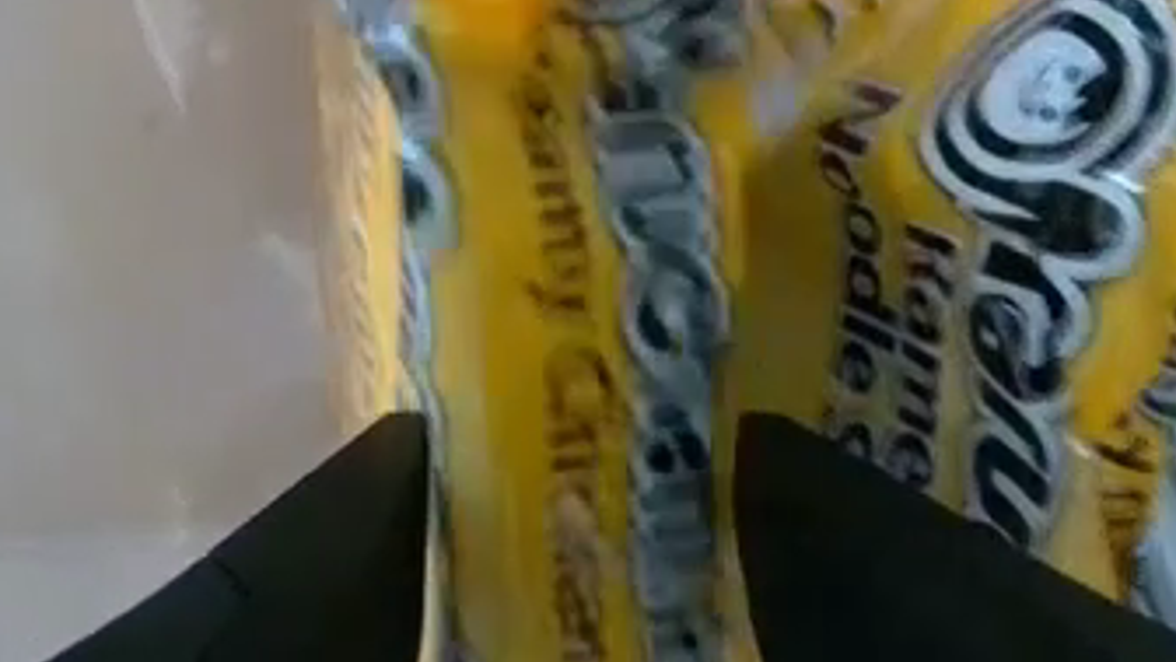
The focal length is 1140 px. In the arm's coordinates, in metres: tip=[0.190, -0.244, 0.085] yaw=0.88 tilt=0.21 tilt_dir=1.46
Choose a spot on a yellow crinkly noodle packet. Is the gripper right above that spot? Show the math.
Yellow crinkly noodle packet: pixel (558, 334)
Where the gripper would land: (598, 470)
Offset right in the image ≈ -0.008 m
Offset up in the image ≈ 0.017 m
Image right, in the arm's axes = (cos(yaw), sin(yaw)) = (cos(0.88), sin(0.88)) = (0.637, 0.771)
Image up, in the arm's axes = (-sin(yaw), cos(yaw)) = (-0.771, 0.637)
Move = offset right * image right + offset up * image up = -0.008 * (0.637, 0.771) + 0.017 * (-0.771, 0.637) = (-0.018, 0.005) m
Target = tip + move = (0.190, -0.244) + (-0.018, 0.005) = (0.172, -0.239) m
Length of the move = sqrt((-0.018)^2 + 0.005^2) = 0.019 m
Lined up (within 0.02 m)? 0.019 < 0.02, so yes
